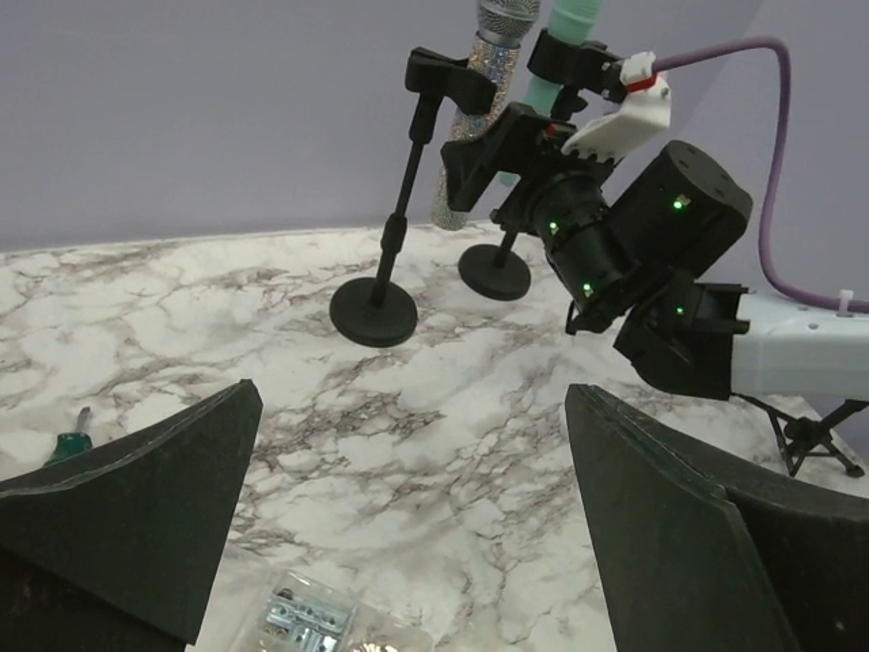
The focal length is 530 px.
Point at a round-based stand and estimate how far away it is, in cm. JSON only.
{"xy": [378, 326], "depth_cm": 63.9}
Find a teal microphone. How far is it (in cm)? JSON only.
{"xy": [562, 21], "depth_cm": 52.2}
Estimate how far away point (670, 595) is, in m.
0.086
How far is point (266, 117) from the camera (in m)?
0.616
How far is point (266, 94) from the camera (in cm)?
59.6
